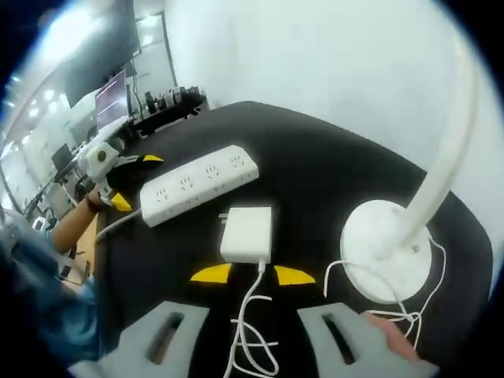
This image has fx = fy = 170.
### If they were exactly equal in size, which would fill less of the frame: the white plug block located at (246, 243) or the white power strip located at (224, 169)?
the white power strip

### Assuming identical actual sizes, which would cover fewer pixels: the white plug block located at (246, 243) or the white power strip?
the white power strip

